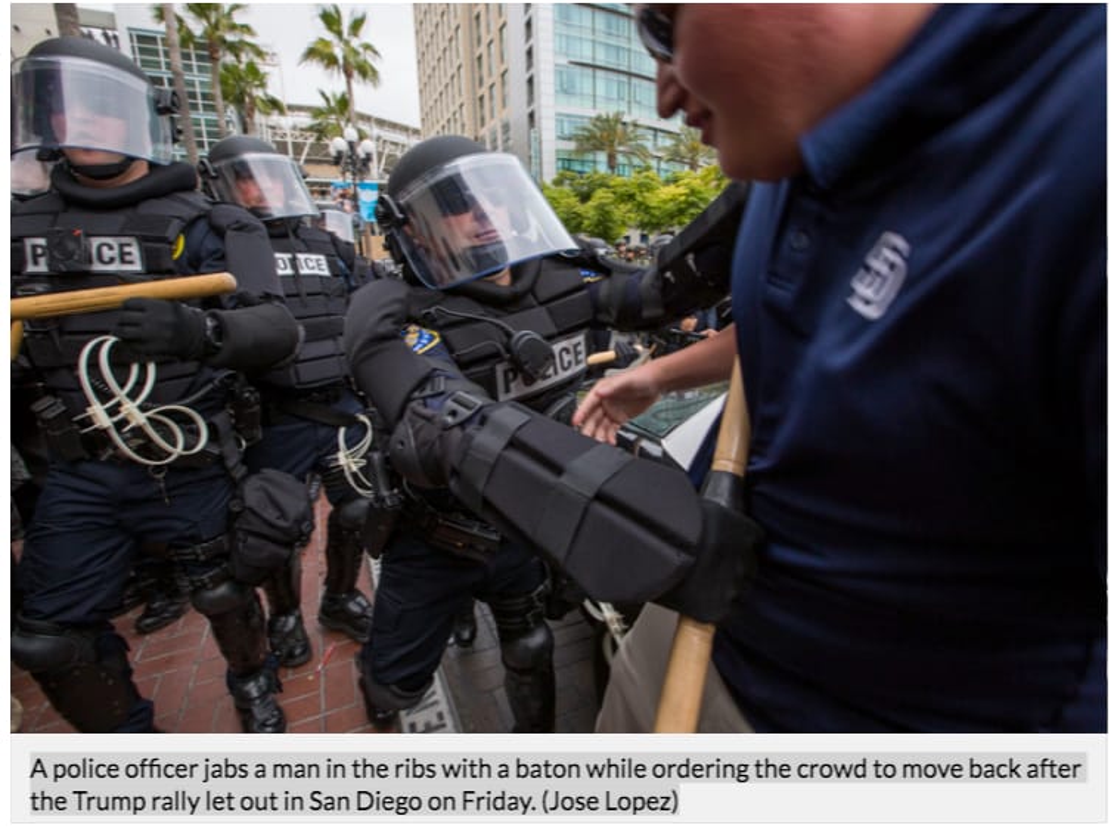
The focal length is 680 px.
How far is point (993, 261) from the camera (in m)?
0.50
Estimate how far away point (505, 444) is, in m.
0.81
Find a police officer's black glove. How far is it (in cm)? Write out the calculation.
Pixel: (717, 566)
Edges: (692, 617), (742, 514)
Size in the image = √((742 - 692)² + (617 - 514)²) = 114 px
Actual size ≈ 12.0 cm
Depth = focal length · actual size / size in the image = 680 · 12.0 / 114 = 71.6 cm
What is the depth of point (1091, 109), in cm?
47.5
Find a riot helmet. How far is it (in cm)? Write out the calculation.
Pixel: (465, 213)
Edges: (379, 198), (574, 242)
Size in the image = √((574 - 379)² + (242 - 198)²) = 200 px
Actual size ≈ 37.7 cm
Depth = focal length · actual size / size in the image = 680 · 37.7 / 200 = 128.2 cm
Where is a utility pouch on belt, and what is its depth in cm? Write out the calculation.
Pixel: (267, 524)
Edges: (245, 582), (286, 474)
Size in the image = √((286 - 245)² + (582 - 474)²) = 116 px
Actual size ≈ 25.6 cm
Depth = focal length · actual size / size in the image = 680 · 25.6 / 116 = 150.1 cm
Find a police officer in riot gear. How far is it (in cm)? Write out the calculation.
Pixel: (136, 380)
Edges: (112, 49), (148, 728)
Size in the image = √((148 - 112)² + (728 - 49)²) = 680 px
Actual size ≈ 140.6 cm
Depth = focal length · actual size / size in the image = 680 · 140.6 / 680 = 140.6 cm
